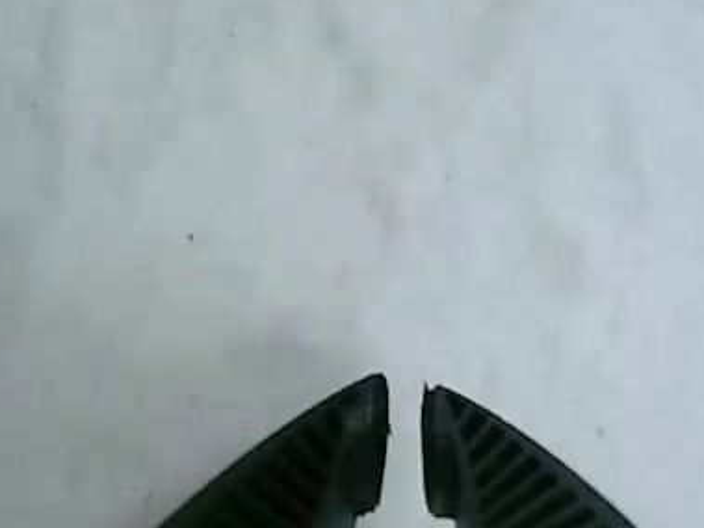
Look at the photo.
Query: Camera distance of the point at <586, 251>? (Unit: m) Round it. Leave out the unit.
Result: 0.17
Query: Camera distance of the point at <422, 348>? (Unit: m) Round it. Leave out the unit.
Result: 0.16
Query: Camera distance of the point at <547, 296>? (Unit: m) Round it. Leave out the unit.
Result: 0.17
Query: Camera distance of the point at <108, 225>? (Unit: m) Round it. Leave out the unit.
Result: 0.16
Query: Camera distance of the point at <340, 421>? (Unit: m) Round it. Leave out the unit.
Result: 0.13
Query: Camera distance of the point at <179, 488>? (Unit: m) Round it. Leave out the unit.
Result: 0.15
